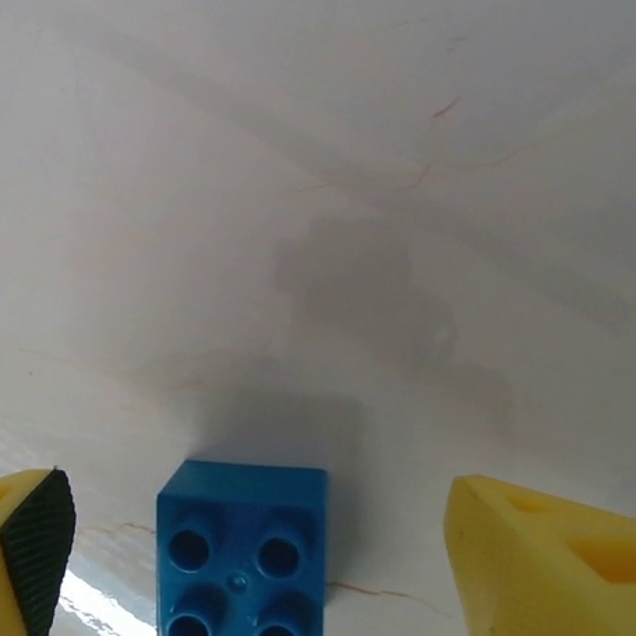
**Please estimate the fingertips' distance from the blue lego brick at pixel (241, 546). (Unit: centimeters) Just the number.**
1.2

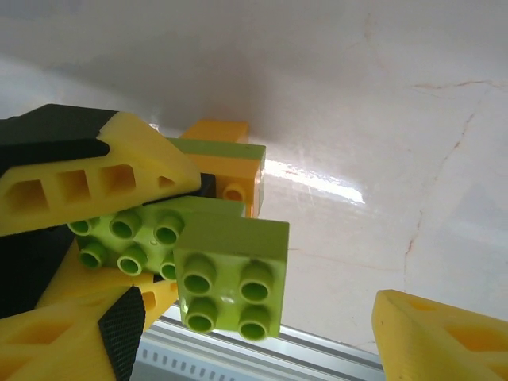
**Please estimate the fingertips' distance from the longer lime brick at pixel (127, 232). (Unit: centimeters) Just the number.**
5.0

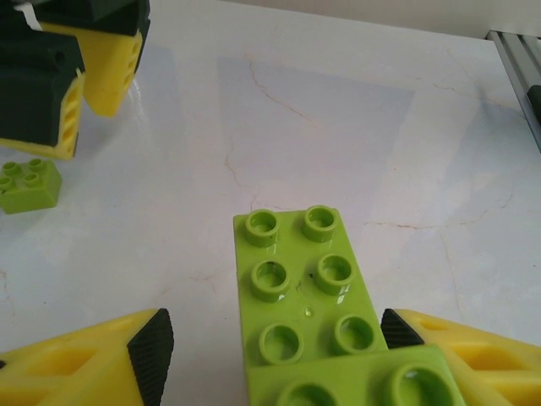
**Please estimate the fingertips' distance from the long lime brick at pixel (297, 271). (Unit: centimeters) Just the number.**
2.2

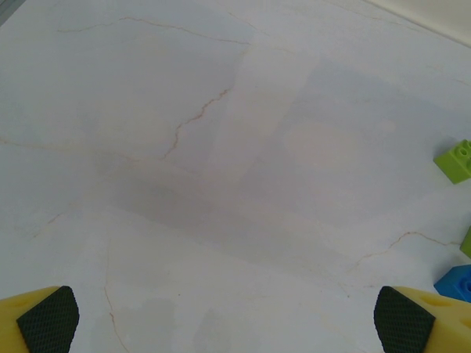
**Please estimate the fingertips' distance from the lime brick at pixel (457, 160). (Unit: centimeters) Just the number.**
30.6

